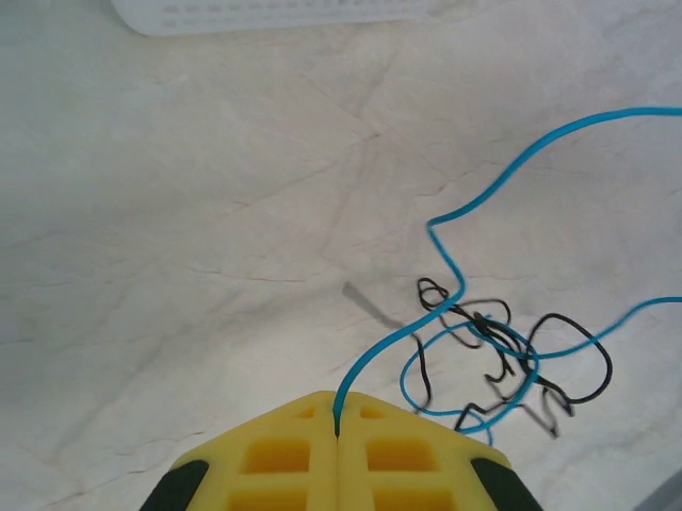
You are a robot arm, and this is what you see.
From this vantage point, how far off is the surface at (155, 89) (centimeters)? 21.9
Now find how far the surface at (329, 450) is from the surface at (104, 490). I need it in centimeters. 15.9
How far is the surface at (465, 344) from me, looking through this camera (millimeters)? 250
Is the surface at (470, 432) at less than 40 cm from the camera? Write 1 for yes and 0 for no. 1
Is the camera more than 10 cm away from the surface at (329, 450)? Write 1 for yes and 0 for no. 0
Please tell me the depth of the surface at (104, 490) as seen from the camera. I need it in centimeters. 17.4
